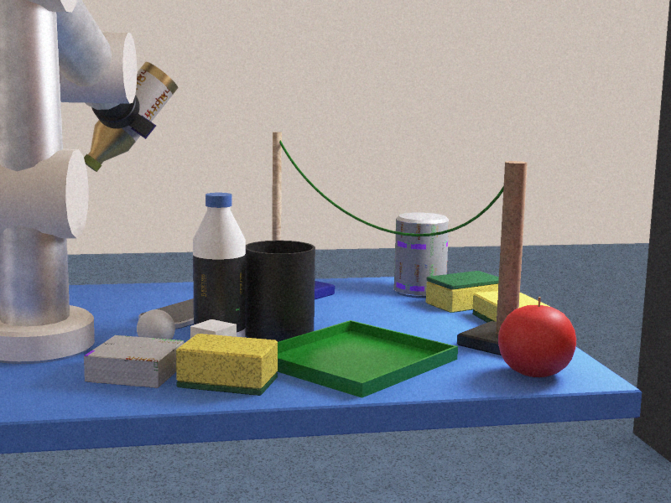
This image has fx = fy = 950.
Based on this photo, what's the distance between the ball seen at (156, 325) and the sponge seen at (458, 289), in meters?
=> 0.41
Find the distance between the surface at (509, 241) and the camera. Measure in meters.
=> 1.07
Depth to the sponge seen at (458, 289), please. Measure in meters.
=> 1.24
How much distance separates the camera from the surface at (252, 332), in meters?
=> 1.11
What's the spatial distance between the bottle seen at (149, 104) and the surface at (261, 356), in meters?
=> 0.72
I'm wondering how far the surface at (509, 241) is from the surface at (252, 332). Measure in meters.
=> 0.31
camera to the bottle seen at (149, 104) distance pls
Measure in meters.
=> 1.51
